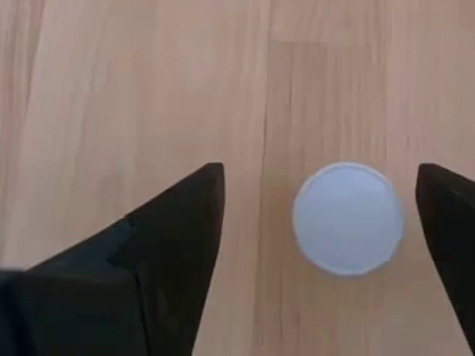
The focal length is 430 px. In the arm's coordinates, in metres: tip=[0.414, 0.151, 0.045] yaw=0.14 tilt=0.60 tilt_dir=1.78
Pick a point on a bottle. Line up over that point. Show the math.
Bottle: pixel (348, 219)
Going straight down, the gripper lands at: (328, 192)
Gap right in the image ≈ 0.004 m
Gap up in the image ≈ -0.007 m
Image right, in the arm's axes = (cos(yaw), sin(yaw)) = (cos(0.14), sin(0.14)) = (0.990, 0.140)
Image up, in the arm's axes = (-sin(yaw), cos(yaw)) = (-0.140, 0.990)
Move = gap right · image right + gap up · image up = 0.004 · (0.990, 0.140) + (-0.007) · (-0.140, 0.990) = (0.005, -0.006) m
Target = tip + move = (0.414, 0.151) + (0.005, -0.006) = (0.419, 0.145) m
Length of the move = √(0.005² + (-0.006)²) = 0.008 m
Lined up before the move (within 0.02 m)? 0.008 < 0.02, so yes
